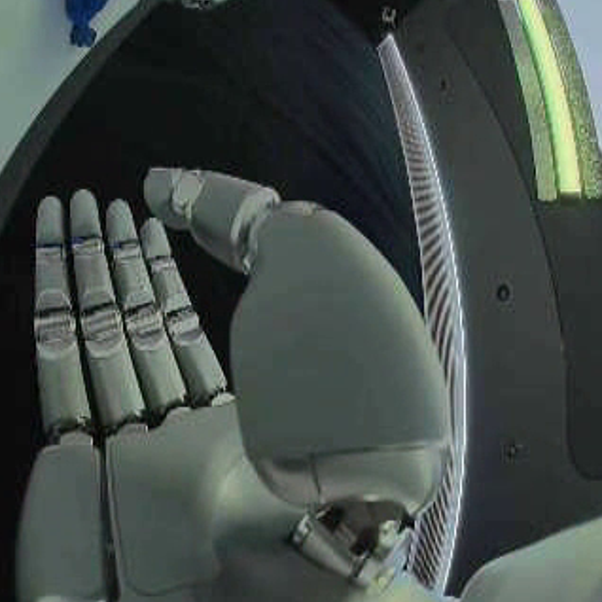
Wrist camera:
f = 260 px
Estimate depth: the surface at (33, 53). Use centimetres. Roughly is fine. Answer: 7 centimetres
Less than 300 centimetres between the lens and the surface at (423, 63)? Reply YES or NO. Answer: YES
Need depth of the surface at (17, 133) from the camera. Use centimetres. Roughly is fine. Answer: 10 centimetres
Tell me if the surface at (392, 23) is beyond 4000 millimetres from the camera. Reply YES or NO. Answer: NO
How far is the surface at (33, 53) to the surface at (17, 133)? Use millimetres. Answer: 60 millimetres
